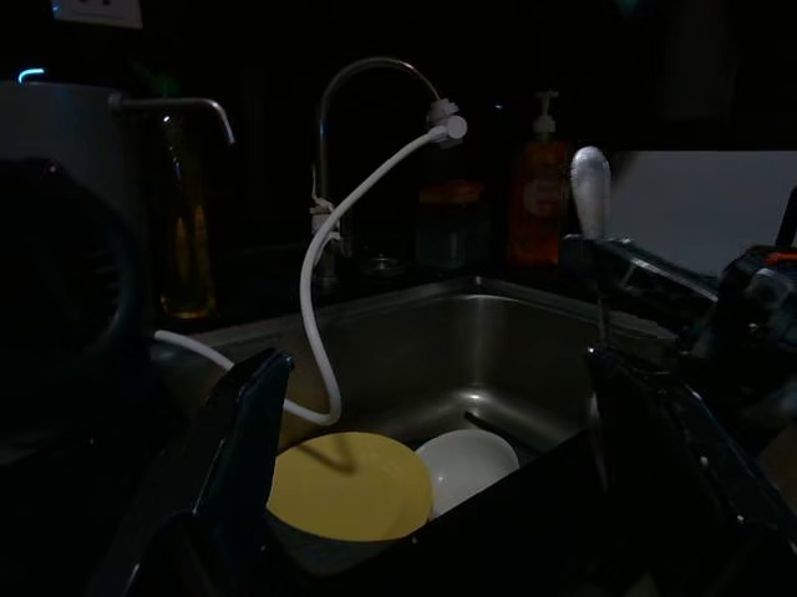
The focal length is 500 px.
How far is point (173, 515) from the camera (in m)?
0.06
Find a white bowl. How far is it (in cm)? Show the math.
Pixel: (467, 459)
Endpoints: (430, 480), (502, 438)
Apparent size = √((502 - 430)² + (480 - 438)²) = 83 px
True size ≈ 9.9 cm
Distance = focal length · true size / apparent size = 500 · 9.9 / 83 = 59.6 cm
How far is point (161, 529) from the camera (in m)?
0.06
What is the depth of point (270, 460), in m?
0.09
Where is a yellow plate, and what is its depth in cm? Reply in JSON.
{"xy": [349, 485], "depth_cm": 58.8}
